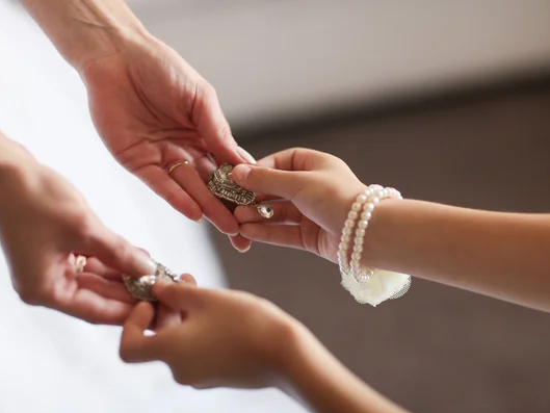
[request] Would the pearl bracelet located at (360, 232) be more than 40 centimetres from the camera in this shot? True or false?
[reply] true
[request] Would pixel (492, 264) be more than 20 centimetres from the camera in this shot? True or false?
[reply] true
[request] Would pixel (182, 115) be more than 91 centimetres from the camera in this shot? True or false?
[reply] false
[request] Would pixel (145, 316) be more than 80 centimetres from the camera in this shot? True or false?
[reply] false
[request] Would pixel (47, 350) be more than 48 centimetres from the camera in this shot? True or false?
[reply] true
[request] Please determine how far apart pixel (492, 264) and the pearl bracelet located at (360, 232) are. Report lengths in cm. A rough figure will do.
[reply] ~8 centimetres
